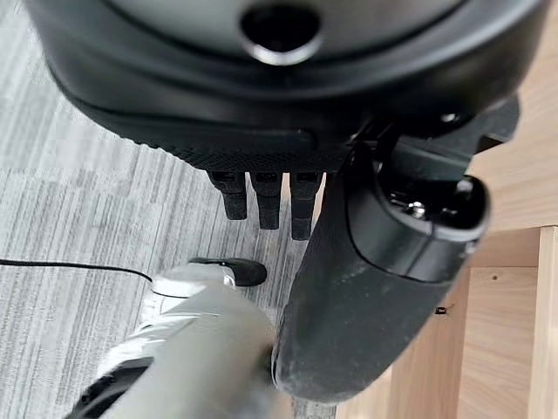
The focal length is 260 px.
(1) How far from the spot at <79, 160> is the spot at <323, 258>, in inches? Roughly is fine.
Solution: 28
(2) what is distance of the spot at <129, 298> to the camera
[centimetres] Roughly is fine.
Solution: 58
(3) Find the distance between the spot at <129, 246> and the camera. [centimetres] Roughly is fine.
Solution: 59
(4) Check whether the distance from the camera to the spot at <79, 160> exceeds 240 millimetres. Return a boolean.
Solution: true
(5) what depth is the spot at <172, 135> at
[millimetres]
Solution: 63
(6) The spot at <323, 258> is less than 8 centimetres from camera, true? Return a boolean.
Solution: true
